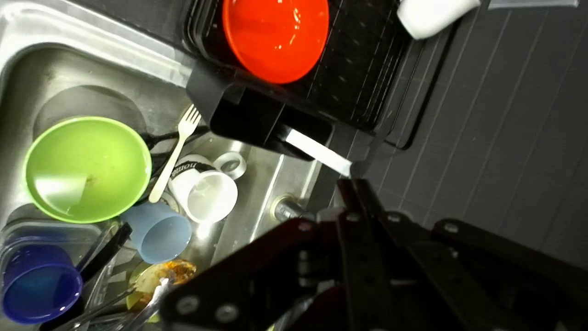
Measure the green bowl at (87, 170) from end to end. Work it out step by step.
Real size: about 14.4 cm
Endpoints: (87, 116), (87, 223)
Size in the image = 223 - 116 = 107 px
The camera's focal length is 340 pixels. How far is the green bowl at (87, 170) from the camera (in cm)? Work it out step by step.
Depth = focal length * real size / size in the image = 340 * 14.4 / 107 = 45.8 cm
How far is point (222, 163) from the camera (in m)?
0.613
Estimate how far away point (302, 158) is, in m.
0.412
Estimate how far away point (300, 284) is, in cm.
12.1
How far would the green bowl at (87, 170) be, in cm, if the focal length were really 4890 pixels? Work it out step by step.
Depth = focal length * real size / size in the image = 4890 * 14.4 / 107 = 658.1 cm
